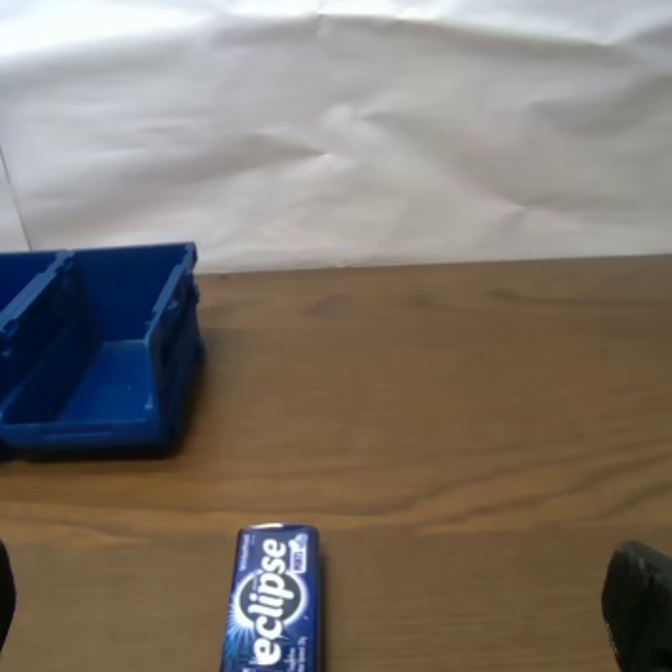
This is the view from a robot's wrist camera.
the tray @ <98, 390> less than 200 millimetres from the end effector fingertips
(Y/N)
N

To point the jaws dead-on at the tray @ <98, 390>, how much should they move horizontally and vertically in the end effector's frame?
159 millimetres left, then 162 millimetres down

